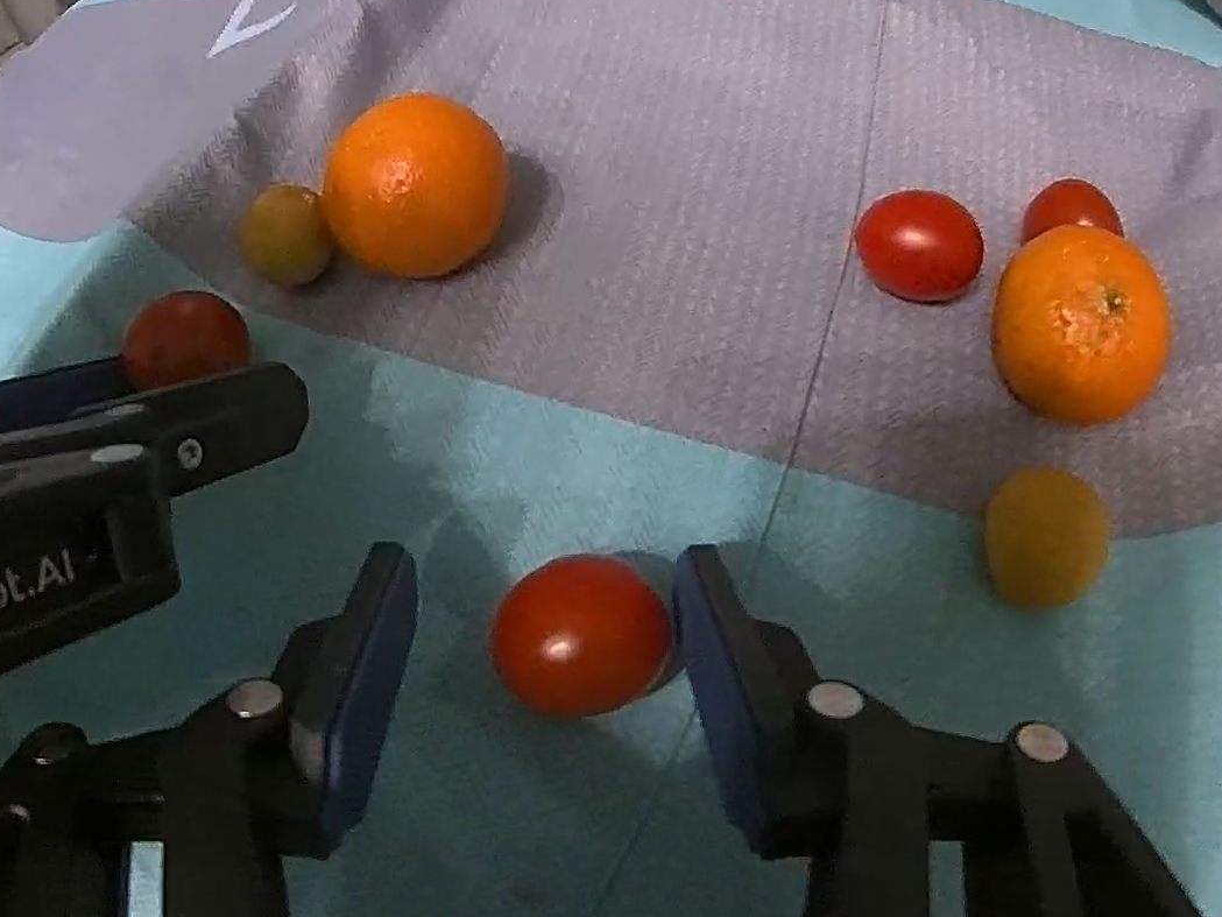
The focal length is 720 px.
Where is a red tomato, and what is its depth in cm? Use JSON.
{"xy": [581, 635], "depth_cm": 10.7}
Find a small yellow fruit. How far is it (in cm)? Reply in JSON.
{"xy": [1045, 537], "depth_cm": 10.3}
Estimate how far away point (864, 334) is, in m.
0.153
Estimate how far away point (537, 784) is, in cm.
11.2
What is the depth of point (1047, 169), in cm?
16.0
